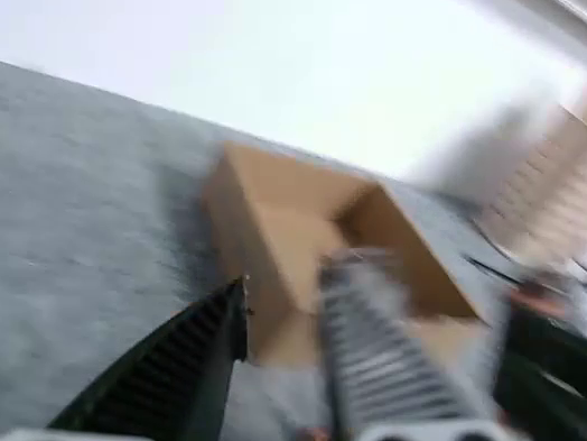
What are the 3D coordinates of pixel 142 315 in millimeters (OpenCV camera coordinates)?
(-80, 51, 268)

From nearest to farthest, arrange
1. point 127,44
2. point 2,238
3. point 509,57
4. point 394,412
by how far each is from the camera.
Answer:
1. point 394,412
2. point 2,238
3. point 127,44
4. point 509,57

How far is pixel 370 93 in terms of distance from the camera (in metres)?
0.569

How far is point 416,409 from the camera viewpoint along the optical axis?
0.301 feet

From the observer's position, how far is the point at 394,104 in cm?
58.7

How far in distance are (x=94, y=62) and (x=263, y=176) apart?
0.191 meters

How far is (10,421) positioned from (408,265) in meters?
0.291

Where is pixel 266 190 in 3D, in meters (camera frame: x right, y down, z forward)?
(-0.023, -0.025, 0.421)

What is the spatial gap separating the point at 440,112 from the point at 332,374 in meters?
0.559

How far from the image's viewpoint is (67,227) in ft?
0.949

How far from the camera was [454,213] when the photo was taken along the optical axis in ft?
2.078

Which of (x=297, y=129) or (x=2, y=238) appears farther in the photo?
(x=297, y=129)

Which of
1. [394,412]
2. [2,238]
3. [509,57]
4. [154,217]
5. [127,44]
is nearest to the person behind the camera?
[394,412]

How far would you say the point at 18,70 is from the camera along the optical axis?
39.5cm

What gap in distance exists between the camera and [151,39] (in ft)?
1.502

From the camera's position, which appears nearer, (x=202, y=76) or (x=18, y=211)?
(x=18, y=211)

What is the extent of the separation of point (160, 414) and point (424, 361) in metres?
0.052

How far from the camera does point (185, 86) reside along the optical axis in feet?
1.625

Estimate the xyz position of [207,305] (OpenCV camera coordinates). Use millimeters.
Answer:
(-21, 21, 122)

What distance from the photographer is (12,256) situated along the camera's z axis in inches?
10.04
